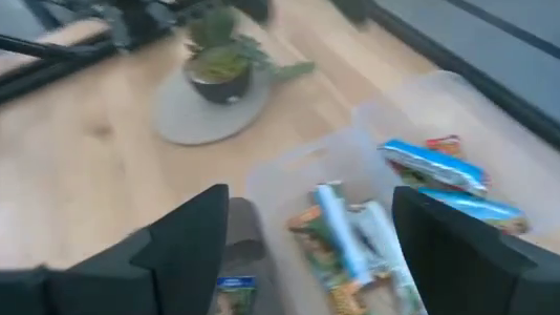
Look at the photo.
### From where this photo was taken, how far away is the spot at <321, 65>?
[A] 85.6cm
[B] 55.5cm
[B]

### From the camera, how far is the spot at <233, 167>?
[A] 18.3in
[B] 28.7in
[A]

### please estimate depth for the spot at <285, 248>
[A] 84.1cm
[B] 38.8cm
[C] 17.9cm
[B]

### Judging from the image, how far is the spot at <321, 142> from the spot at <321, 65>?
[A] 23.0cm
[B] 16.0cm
[B]

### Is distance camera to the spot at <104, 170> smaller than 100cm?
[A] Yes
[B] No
[A]

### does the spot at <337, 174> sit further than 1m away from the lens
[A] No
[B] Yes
[A]

